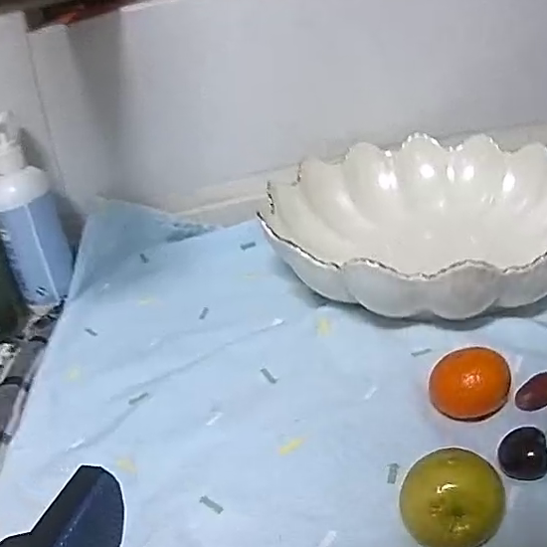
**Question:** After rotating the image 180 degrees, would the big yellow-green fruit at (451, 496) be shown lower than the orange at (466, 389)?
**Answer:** No.

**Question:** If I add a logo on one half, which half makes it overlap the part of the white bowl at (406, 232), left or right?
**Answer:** Right.

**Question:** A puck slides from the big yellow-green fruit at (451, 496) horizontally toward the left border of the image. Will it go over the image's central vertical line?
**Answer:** Yes.

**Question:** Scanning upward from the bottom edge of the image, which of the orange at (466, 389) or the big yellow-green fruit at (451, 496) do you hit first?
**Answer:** The big yellow-green fruit.

